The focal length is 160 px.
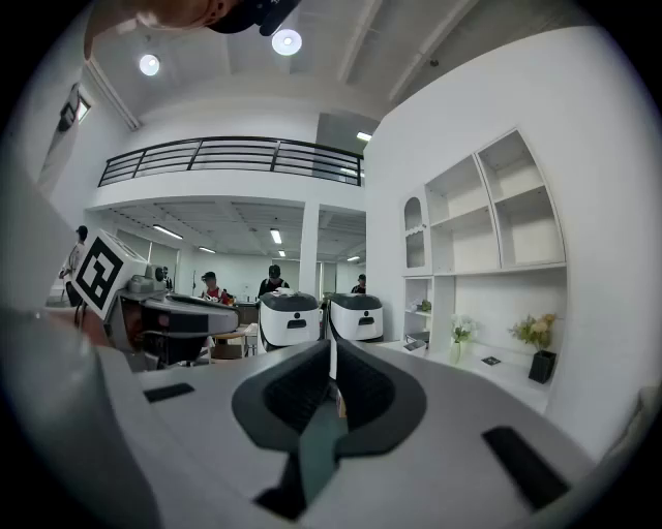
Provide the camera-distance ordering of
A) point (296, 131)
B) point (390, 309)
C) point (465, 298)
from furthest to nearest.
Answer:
point (296, 131)
point (390, 309)
point (465, 298)

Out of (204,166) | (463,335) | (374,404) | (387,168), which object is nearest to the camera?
(374,404)

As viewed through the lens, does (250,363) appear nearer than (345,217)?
Yes

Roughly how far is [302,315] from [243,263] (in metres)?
5.49

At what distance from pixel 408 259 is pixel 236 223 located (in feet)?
12.73

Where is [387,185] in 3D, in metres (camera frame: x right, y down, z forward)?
(0.694, -1.035, 1.862)

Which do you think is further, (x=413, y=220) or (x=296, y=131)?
(x=296, y=131)

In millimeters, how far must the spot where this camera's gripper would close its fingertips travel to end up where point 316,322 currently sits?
1344

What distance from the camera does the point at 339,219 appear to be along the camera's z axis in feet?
10.74

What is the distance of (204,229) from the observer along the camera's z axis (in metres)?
3.76

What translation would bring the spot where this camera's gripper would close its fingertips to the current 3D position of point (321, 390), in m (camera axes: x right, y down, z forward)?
(-0.002, 0.031, -0.019)

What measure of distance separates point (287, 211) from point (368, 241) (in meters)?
1.76

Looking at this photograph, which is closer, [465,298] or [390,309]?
[465,298]

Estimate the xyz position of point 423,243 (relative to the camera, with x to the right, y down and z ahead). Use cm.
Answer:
(59.9, -14.1, 96.1)

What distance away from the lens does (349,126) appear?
120.00 inches

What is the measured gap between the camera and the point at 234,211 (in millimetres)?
2777

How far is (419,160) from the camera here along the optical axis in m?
1.27

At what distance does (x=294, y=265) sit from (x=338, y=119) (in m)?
4.73

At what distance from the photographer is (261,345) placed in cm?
121.8

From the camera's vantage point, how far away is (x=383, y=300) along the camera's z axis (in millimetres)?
1829

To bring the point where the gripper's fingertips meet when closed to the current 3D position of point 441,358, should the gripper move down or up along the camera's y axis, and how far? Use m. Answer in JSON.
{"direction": "down", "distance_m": 0.512}

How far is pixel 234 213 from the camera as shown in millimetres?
2850

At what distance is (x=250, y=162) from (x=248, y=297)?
4.89 metres

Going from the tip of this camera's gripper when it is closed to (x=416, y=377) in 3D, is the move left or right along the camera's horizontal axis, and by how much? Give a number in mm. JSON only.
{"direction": "right", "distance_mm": 41}

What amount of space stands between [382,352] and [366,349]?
0.42 inches

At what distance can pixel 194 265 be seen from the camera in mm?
5224

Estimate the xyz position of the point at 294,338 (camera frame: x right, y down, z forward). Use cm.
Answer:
(-34.0, 63.1, 123.4)
